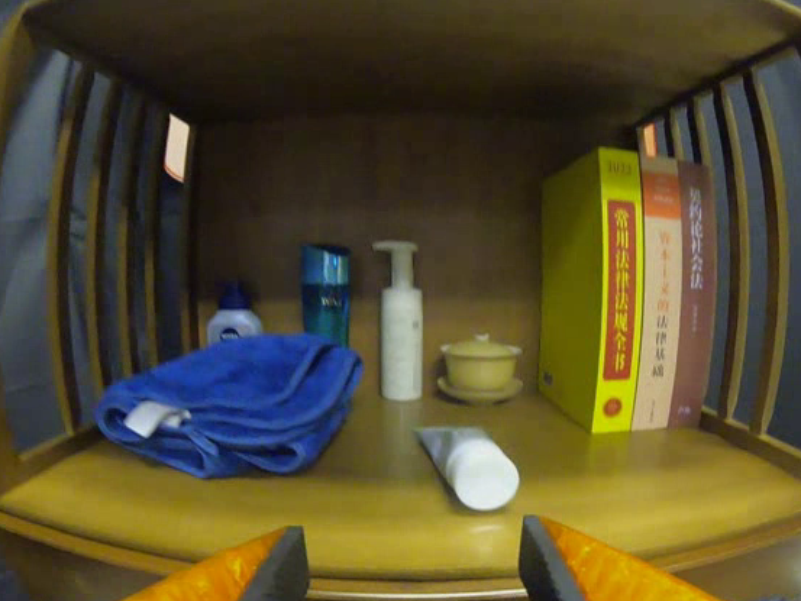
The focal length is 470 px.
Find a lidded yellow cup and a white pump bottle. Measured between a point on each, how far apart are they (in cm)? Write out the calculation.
Lidded yellow cup: pixel (481, 364), depth ≈ 47.0 cm
White pump bottle: pixel (400, 323), depth ≈ 49.8 cm
Gap in the image plane ≈ 9.4 cm
Depth gap = 49.8 - 47.0 = 2.8 cm
Total distance = sqrt(gap in the image plane^2 + depth gap^2) = sqrt(9.4^2 + 2.8^2) = 9.8 cm
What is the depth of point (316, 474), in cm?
30.4
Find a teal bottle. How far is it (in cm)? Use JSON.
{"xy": [326, 290], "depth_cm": 48.3}
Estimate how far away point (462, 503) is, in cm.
25.2
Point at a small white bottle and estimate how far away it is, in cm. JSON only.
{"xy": [233, 314], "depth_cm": 49.4}
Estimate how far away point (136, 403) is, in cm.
30.2
